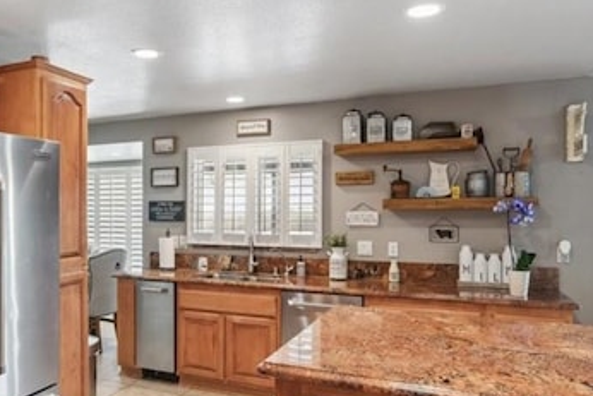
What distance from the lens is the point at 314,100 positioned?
4367 millimetres

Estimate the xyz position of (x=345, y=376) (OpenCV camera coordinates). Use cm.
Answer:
(13, 51, 148)

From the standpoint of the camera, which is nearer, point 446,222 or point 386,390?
point 386,390

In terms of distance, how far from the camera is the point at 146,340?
4029 mm

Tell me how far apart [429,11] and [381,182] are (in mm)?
1931

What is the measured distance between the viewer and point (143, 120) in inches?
192

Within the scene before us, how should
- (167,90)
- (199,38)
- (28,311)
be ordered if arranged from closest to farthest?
1. (28,311)
2. (199,38)
3. (167,90)

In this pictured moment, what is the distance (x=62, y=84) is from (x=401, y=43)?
1878 millimetres

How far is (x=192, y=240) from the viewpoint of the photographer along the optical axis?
4.67 m

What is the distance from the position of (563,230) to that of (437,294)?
1.07m

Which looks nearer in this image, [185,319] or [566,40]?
[566,40]

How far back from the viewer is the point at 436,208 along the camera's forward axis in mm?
4035

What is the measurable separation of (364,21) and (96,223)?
4739mm

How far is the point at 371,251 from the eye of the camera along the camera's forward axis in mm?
4310

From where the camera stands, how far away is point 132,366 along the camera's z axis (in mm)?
4079

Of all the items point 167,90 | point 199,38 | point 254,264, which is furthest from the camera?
point 254,264

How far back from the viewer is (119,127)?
498 centimetres

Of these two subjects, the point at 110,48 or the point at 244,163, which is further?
the point at 244,163

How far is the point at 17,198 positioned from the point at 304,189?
2709 mm

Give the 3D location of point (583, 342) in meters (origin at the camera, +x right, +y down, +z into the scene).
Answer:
(0.97, 0.50, 1.97)

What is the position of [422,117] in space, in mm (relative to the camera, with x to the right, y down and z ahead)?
(938, -623, 4230)

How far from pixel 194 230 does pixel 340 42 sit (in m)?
2.41

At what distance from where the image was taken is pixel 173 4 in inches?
87.5
